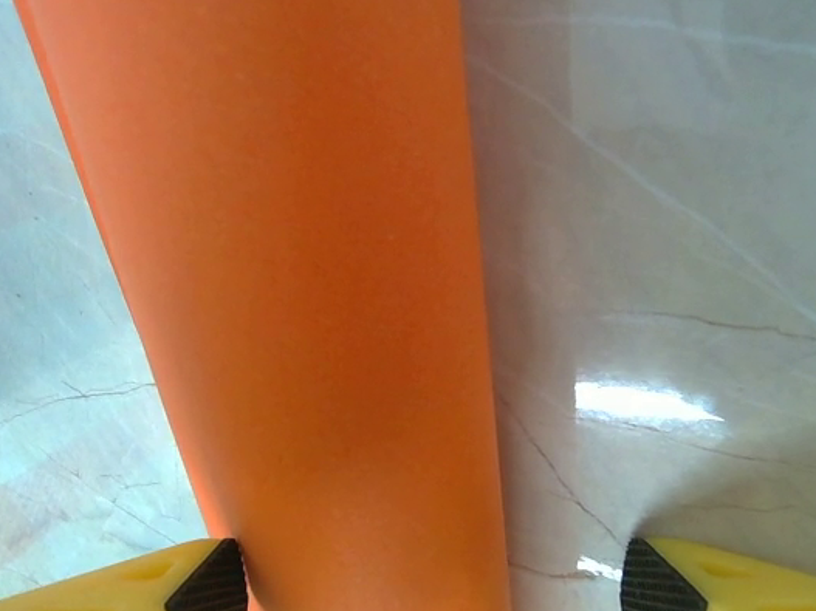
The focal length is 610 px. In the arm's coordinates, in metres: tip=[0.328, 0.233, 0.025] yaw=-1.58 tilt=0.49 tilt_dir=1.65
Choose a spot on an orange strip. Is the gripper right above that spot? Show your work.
Orange strip: at (264, 121)
Going straight down, the gripper lands at: (432, 568)
Error right in the picture: about -0.015 m
Error up in the picture: about 0.066 m
Picture right, in the arm's axes = (cos(yaw), sin(yaw)) = (cos(-1.58), sin(-1.58)) = (-0.009, -1.000)
Picture up, in the arm's axes = (-sin(yaw), cos(yaw)) = (1.000, -0.009)
Move = error right * picture right + error up * picture up = -0.015 * (-0.009, -1.000) + 0.066 * (1.000, -0.009) = (0.066, 0.014) m
New position = tip + move = (0.328, 0.233) + (0.066, 0.014) = (0.394, 0.247) m
Distance to move = sqrt(0.066^2 + 0.014^2) = 0.067 m
Lined up (within 0.02 m)? 0.067 >= 0.02, so no
